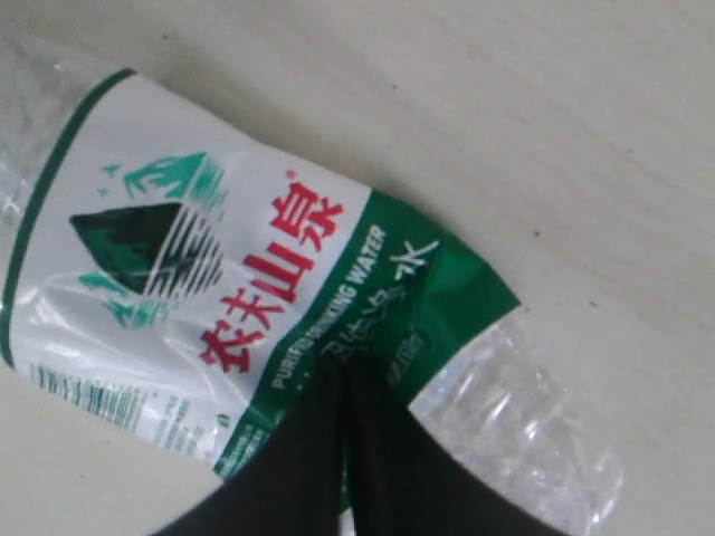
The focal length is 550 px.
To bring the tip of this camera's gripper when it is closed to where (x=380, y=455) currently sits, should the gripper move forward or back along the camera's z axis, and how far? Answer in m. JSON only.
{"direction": "back", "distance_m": 0.042}

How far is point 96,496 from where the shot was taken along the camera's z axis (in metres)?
0.158

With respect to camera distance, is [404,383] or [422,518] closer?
[422,518]

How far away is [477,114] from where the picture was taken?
10.4 centimetres

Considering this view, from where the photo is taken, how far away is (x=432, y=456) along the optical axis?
77mm

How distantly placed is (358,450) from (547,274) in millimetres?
51

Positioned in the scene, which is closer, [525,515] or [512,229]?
[525,515]

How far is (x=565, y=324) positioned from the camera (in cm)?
11.5

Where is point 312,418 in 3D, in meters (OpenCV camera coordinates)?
(-0.007, 0.028, 0.087)

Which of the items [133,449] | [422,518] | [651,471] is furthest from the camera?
[133,449]

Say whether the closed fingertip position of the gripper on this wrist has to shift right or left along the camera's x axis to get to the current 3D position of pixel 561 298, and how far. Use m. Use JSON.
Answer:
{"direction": "right", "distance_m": 0.043}

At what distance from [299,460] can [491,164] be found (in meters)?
0.064

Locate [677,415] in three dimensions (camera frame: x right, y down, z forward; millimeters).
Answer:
(68, 36, 117)

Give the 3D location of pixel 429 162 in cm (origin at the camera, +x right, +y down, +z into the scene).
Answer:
(1.5, -1.6, 10.9)

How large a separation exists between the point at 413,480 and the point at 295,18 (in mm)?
83

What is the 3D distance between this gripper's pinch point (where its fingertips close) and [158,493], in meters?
0.071

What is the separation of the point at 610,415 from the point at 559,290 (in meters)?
0.032

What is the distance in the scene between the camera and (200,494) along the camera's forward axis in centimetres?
14.8

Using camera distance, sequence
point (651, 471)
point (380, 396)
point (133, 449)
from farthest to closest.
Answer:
point (133, 449), point (651, 471), point (380, 396)

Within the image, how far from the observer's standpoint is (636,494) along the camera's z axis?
0.414ft

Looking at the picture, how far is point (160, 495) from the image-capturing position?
151 millimetres

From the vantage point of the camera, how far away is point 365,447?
0.085 metres

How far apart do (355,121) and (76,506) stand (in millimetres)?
139

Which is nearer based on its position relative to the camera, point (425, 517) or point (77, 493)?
point (425, 517)

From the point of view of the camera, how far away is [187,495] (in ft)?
0.489

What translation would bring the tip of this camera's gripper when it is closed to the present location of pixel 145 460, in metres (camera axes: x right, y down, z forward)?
(-0.055, 0.026, 0.027)

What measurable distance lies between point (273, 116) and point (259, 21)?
0.059 ft
